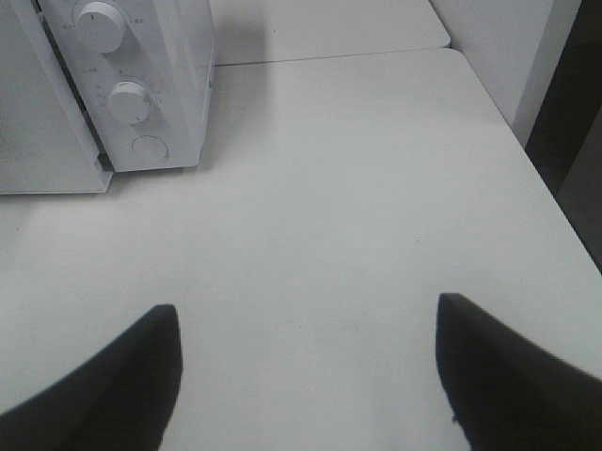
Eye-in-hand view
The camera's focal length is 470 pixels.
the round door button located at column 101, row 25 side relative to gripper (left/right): left
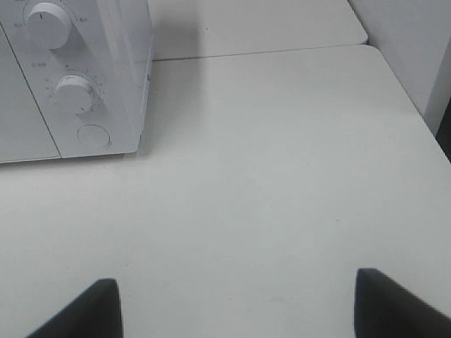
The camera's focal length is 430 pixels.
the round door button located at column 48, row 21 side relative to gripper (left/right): left
